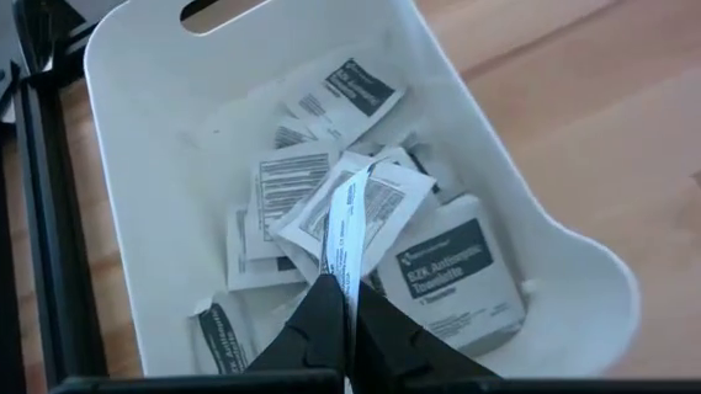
From this photo, how wide is the thin white packet at x=340, y=104?
Options: 55 millimeters | 110 millimeters
=> 55 millimeters
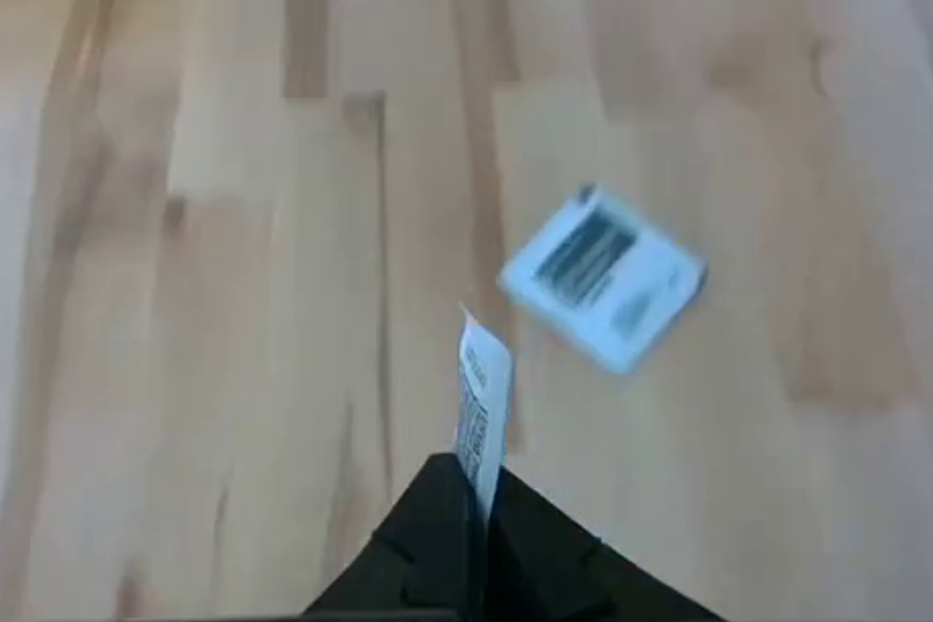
From this photo, how wide is the white printed packet at x=600, y=275?
Options: 118 millimeters | 246 millimeters | 57 millimeters
=> 57 millimeters
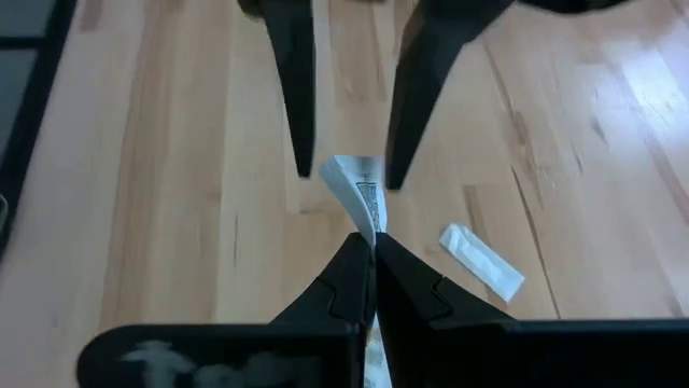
From this photo, how wide is the white strip at x=460, y=241?
=> 22 millimeters
